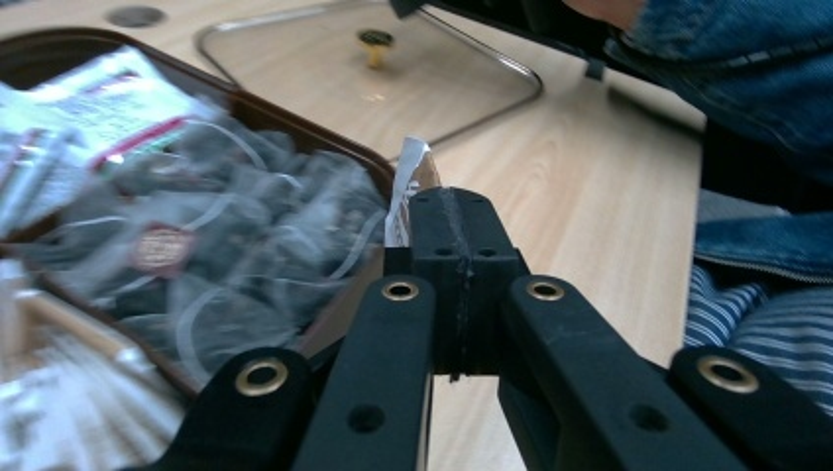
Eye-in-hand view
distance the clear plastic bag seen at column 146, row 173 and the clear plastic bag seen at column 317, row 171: I get 7.6 cm.
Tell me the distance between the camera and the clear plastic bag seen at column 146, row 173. About 19.1 cm from the camera.
